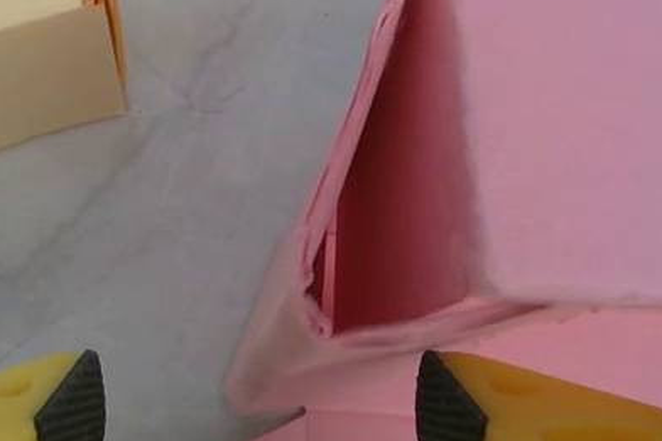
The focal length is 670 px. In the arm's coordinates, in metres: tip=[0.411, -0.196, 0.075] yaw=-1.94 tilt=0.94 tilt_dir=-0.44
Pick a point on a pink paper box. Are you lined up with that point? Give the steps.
Pink paper box: at (558, 193)
Spot straight below the gripper: (231, 422)
Gap right in the image ≈ 0.022 m
Gap up in the image ≈ 0.012 m
Image right, in the arm's axes = (cos(yaw), sin(yaw)) = (cos(-1.94), sin(-1.94)) = (-0.361, -0.933)
Image up, in the arm's axes = (-sin(yaw), cos(yaw)) = (0.933, -0.361)
Move = gap right × image right + gap up × image up = 0.022 × (-0.361, -0.933) + 0.012 × (0.933, -0.361) = (0.003, -0.025) m
Target = tip + move = (0.411, -0.196) + (0.003, -0.025) = (0.414, -0.221) m
Distance to move = √(0.003² + (-0.025)²) = 0.025 m
Lined up (within 0.02 m)? 0.025 ≥ 0.02, so no
